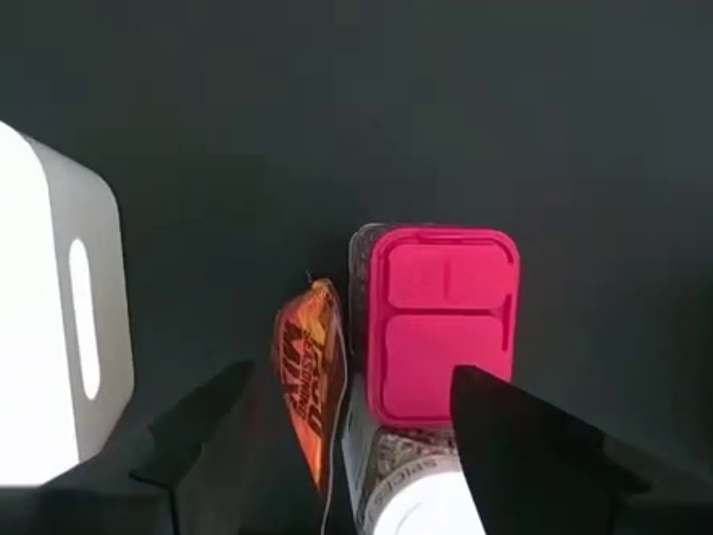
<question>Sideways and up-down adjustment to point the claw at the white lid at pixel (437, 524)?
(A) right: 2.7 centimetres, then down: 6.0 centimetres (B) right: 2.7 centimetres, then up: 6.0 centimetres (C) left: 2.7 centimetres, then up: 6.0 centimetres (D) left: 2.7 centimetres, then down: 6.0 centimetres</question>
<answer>A</answer>
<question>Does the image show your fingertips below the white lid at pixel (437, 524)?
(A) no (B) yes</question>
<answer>A</answer>
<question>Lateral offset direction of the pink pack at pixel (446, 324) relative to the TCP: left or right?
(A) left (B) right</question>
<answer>B</answer>
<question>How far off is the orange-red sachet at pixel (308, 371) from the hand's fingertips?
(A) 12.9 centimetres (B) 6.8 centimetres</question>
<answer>B</answer>
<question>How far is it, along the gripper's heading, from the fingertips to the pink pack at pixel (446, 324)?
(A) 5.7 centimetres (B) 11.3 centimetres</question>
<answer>A</answer>
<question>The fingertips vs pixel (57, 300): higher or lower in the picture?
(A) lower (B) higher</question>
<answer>A</answer>
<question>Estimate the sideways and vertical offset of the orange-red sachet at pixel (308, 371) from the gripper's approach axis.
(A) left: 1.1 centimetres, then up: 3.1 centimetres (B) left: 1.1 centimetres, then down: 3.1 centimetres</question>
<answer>B</answer>
